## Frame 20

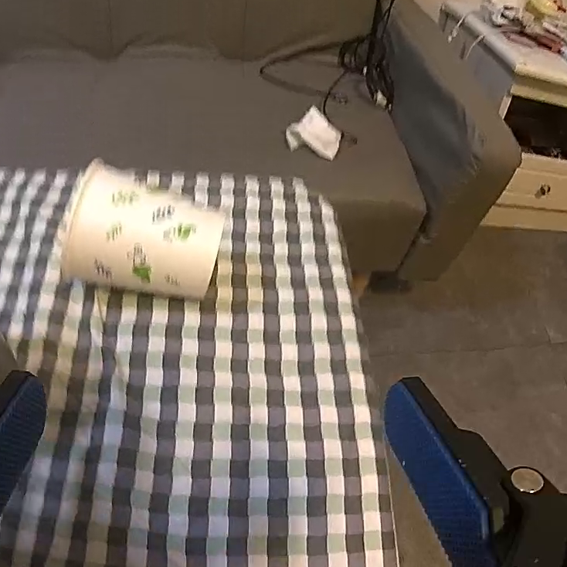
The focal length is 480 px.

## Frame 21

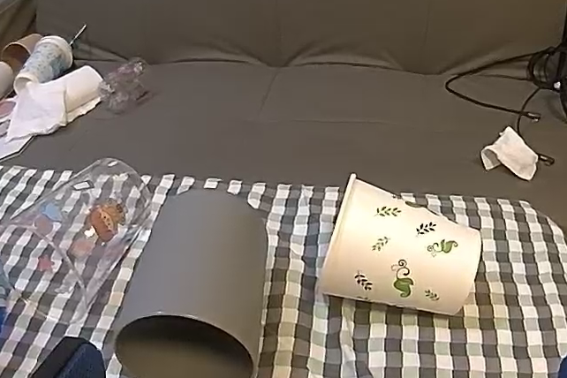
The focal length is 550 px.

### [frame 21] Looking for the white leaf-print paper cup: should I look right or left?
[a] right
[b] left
a

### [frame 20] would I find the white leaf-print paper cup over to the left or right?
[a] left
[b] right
a

